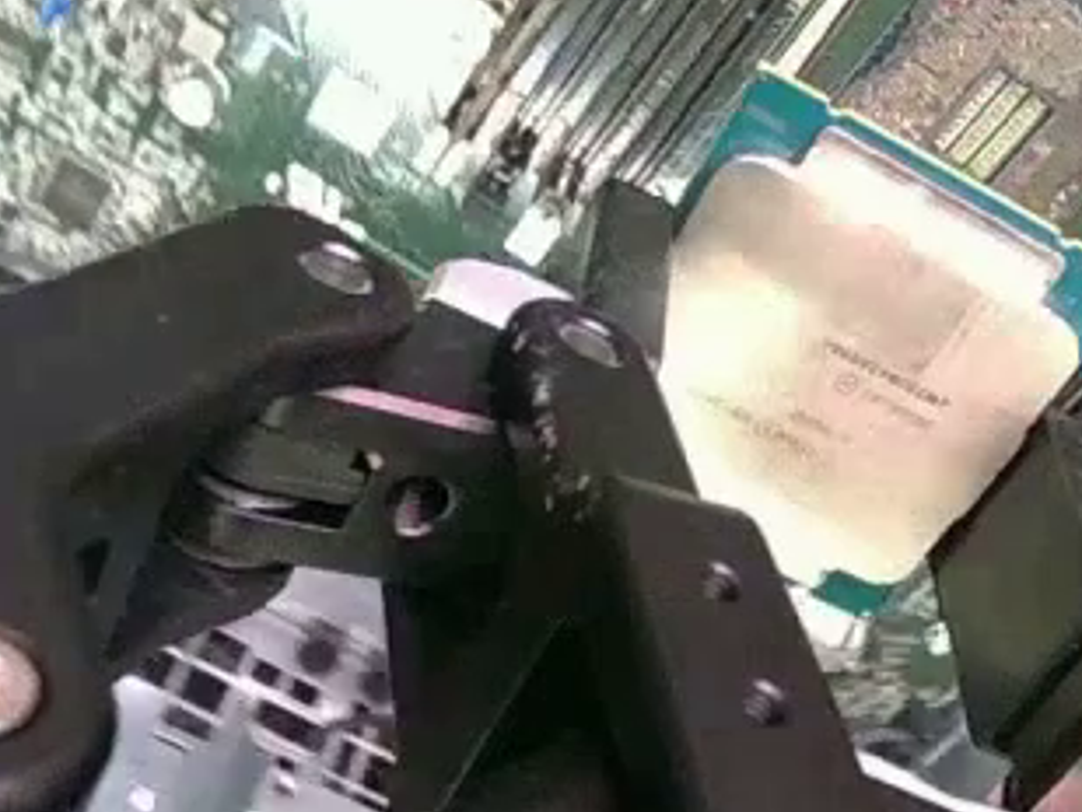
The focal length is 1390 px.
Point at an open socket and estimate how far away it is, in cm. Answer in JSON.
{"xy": [1041, 68], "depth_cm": 24.5}
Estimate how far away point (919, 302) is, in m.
0.137
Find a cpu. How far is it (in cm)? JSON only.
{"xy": [856, 390], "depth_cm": 14.3}
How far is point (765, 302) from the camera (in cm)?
13.8
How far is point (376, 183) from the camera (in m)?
0.263
